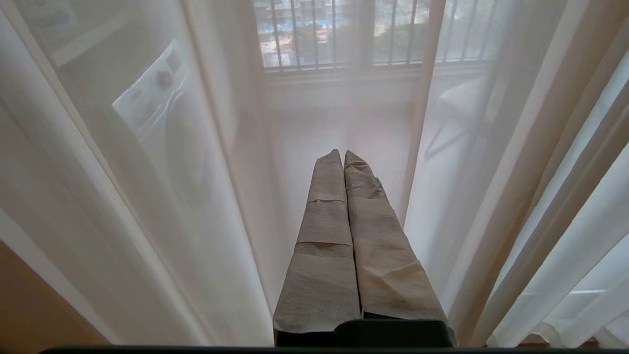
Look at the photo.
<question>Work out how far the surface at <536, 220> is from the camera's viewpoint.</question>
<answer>0.529 m.</answer>
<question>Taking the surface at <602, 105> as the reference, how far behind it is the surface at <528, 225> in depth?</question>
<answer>0.144 m.</answer>
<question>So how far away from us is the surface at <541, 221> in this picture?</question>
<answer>0.526 m.</answer>
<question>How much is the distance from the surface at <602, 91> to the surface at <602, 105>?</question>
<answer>0.019 m.</answer>
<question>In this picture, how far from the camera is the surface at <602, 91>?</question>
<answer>0.389 m.</answer>
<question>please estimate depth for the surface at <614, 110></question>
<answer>0.399 m.</answer>
